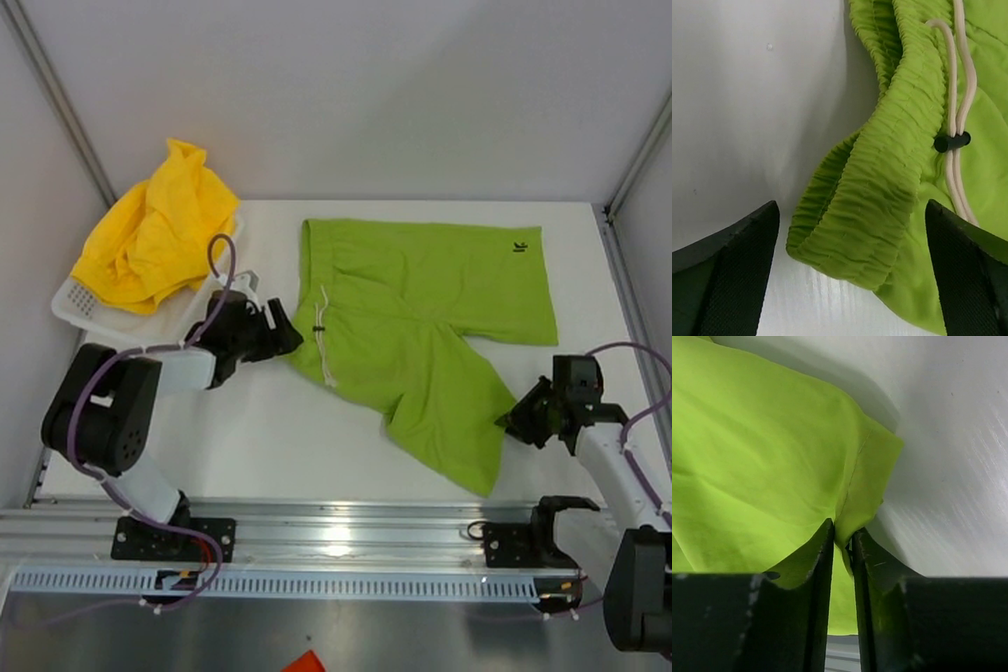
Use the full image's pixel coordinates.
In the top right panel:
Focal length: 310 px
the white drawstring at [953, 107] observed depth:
6.3 inches.
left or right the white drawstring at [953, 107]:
Right.
